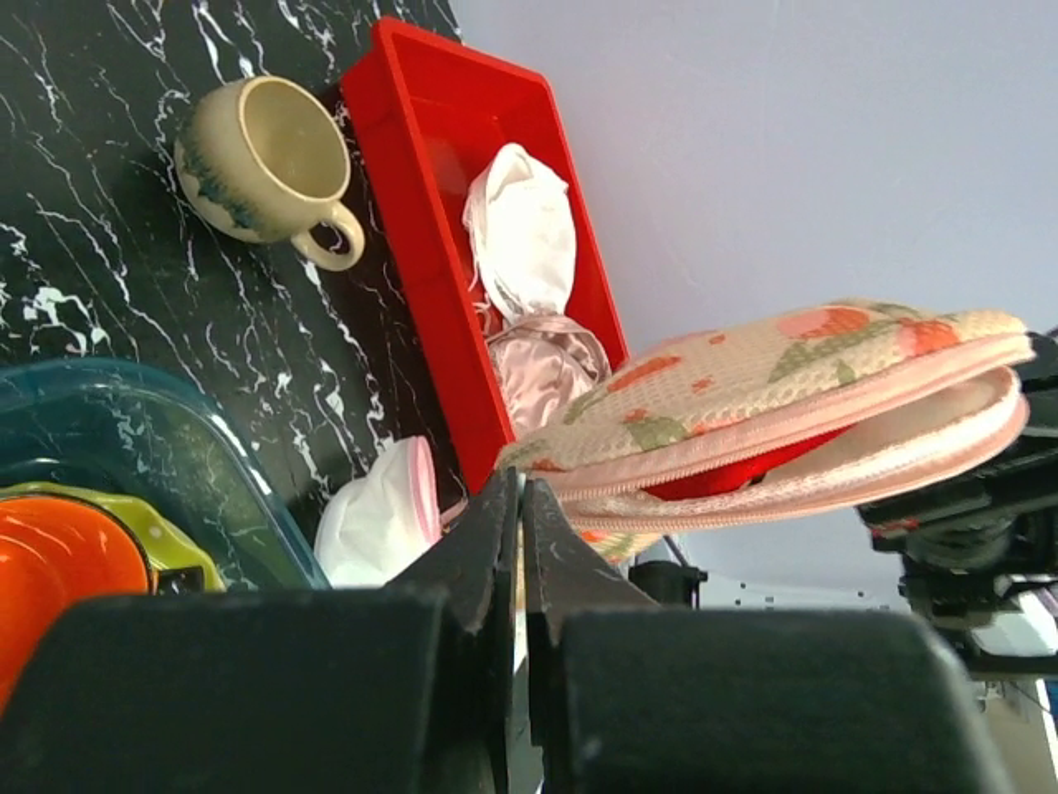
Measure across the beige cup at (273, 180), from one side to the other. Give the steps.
Physical size ≈ 10.8 cm
Edges: (253, 242), (305, 90)
Size in pixels = √((305 - 253)² + (242 - 90)²) = 161 px
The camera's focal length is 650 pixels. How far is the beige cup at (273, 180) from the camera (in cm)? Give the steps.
Depth = focal length · physical size / size in pixels = 650 · 10.8 / 161 = 43.6 cm
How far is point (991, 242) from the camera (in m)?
0.68
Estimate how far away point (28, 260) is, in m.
0.35
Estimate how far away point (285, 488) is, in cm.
46.0
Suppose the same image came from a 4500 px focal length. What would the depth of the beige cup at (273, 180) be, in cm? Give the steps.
Depth = focal length · physical size / size in pixels = 4500 · 10.8 / 161 = 301.9 cm
